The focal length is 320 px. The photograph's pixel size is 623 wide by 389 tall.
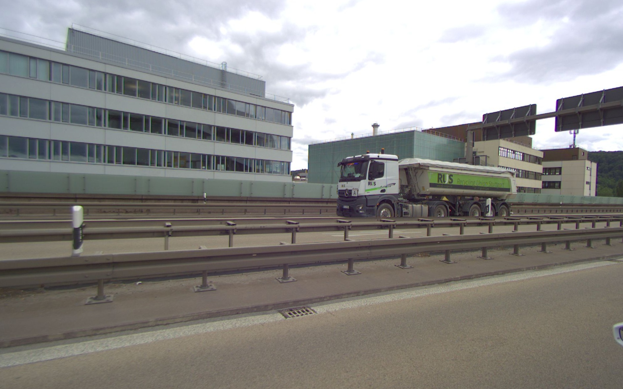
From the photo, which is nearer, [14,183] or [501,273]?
[501,273]

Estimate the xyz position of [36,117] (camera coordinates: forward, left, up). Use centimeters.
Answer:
(3127, 2626, 711)

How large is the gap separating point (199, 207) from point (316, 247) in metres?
15.6

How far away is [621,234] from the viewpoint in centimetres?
1294

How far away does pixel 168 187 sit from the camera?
18870 millimetres

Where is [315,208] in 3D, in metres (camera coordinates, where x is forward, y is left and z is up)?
(23.38, -0.32, -0.98)

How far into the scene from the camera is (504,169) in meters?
19.4

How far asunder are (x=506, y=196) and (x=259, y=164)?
33.2 metres

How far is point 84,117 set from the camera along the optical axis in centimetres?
3358

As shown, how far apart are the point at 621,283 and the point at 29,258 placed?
34.5ft

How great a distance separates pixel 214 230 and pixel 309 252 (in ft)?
7.40

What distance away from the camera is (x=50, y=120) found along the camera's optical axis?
31.8 m

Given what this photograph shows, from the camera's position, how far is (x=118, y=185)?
17780mm

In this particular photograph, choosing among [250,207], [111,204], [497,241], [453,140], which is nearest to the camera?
[497,241]

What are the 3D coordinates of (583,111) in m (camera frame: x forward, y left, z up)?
(23.53, -19.79, 5.82)

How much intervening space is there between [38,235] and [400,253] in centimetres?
644

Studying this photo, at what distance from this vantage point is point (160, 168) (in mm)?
38266

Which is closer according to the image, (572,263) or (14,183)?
(572,263)

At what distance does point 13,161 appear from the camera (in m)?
30.2

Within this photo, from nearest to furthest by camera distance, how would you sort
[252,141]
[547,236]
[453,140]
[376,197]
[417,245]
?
[417,245], [547,236], [376,197], [252,141], [453,140]

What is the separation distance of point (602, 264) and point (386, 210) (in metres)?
8.58

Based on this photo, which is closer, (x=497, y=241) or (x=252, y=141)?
(x=497, y=241)

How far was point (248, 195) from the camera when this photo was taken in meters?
21.0
